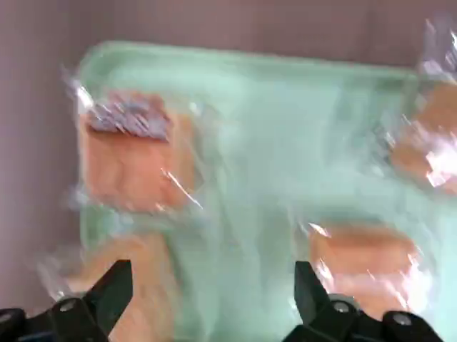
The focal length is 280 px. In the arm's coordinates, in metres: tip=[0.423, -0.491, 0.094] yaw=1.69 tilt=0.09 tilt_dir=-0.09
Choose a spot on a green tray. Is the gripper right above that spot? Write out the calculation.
Green tray: pixel (249, 142)
Going straight down, the gripper lands at: (224, 209)
Offset right in the picture ≈ 0.022 m
Offset up in the picture ≈ 0.059 m
Picture right, in the arm's axes = (cos(yaw), sin(yaw)) = (cos(1.69), sin(1.69)) = (-0.119, 0.993)
Picture up, in the arm's axes = (-sin(yaw), cos(yaw)) = (-0.993, -0.119)
Move = offset right × picture right + offset up × picture up = 0.022 × (-0.119, 0.993) + 0.059 × (-0.993, -0.119) = (-0.061, 0.015) m
New position = tip + move = (0.423, -0.491) + (-0.061, 0.015) = (0.362, -0.476) m
Distance to move = √((-0.061)² + 0.015²) = 0.063 m
Lined up (within 0.02 m)? 0.063 ≥ 0.02, so no
